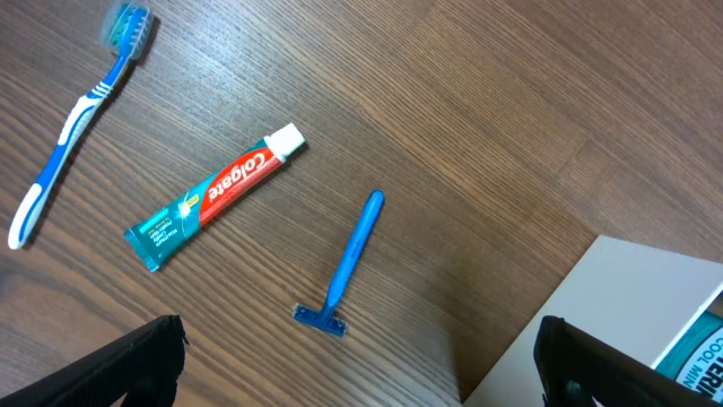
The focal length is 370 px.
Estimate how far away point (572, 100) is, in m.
0.291
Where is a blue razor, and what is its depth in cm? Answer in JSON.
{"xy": [320, 318], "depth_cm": 27.0}
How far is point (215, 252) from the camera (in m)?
0.270
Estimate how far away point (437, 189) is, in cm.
28.5
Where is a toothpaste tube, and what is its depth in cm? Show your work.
Location: (159, 235)
Edges: (138, 253), (291, 124)
Apparent size = sqrt((291 - 138)^2 + (253 - 124)^2) = 200 px
Physical size ≈ 14.1 cm
Depth = focal length * physical size / apparent size = 370 * 14.1 / 200 = 26.1 cm
